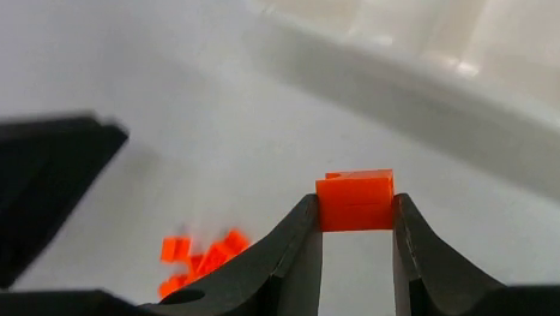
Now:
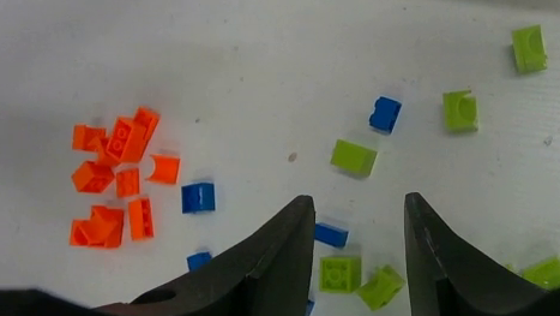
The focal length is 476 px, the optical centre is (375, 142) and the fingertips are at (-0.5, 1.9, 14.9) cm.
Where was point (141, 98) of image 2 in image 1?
[233, 220]
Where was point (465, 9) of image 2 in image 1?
out of view
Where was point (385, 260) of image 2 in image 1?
out of view
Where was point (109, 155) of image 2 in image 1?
[199, 276]
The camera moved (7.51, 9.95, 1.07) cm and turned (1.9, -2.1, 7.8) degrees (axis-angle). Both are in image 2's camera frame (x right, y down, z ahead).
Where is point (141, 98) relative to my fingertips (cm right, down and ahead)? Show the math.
Same point in image 1: (233, 220)
Lens distortion: small
Corrected for the turn = (233, 220) rotated by (-1.9, 2.1, -7.8) degrees = (264, 253)
Shift in y = 253 - 98 = 155 px
Pixels from centre = 253 - 142 = 111 px
Depth = (focal length * move down - pixels from centre * move ahead) / shift = (476 * 9.95 - 111 * 1.07) / 155 = (4736.2 - 118.77) / 155 = 4617.43 / 155 = 29.8 cm
Right of the camera: about -14.8 cm
Down from the camera: about -2.8 cm
From the fingertips = (right, down, depth) - fingertips = (-14.8, -2.8, 29.8) - (-0.5, 1.9, 14.9) = (-14.3, -4.7, 14.9) cm
Would closing now pinch that exact spot? no
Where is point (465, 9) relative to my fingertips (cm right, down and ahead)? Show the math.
Same point in image 1: out of view, so can't triangulate
Estimated depth: about 23.4 cm
Right of the camera = (x - centre x) * depth / focal length = (465 - 375) * 23.4 / 476 = 4.4 cm
Down from the camera = (y - centre y) * depth / focal length = (9 - 142) * 23.4 / 476 = -6.5 cm
From the fingertips = (right, down, depth) - fingertips = (4.4, -6.5, 23.4) - (-0.5, 1.9, 14.9) = (4.9, -8.4, 8.5) cm
Would closing now pinch that exact spot? no
